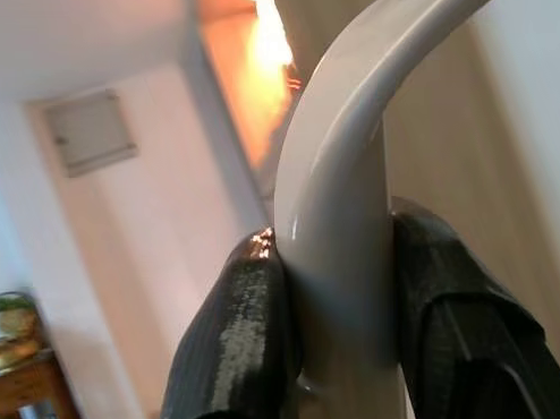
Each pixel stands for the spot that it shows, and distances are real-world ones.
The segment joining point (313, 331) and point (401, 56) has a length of 46 mm.
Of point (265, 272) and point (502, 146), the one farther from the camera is point (502, 146).
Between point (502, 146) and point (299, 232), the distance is 989 mm.
